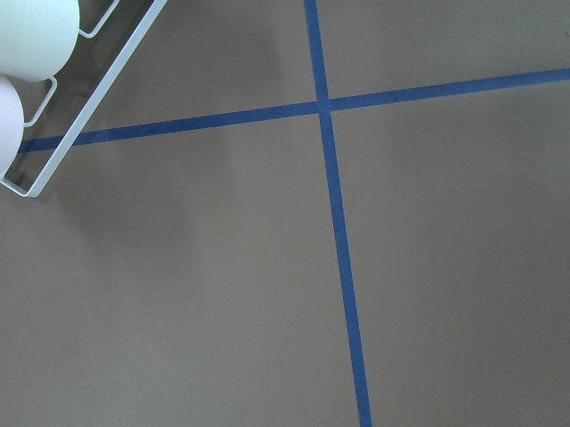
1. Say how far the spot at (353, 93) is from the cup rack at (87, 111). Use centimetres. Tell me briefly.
Somewhere around 21.9 cm.
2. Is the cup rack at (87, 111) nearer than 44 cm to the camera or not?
yes
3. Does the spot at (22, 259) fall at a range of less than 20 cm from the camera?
no
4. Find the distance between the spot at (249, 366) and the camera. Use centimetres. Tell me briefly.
Roughly 34.2 cm from the viewpoint.
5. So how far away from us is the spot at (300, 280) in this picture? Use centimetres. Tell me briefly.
34.2 cm, roughly.
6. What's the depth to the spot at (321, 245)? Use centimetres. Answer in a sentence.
The spot at (321, 245) sits about 34.1 cm away.
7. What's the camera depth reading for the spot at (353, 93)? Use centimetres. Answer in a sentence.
I'd say 34.1 cm.
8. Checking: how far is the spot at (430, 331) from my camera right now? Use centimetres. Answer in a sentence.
It's about 34.0 cm away.
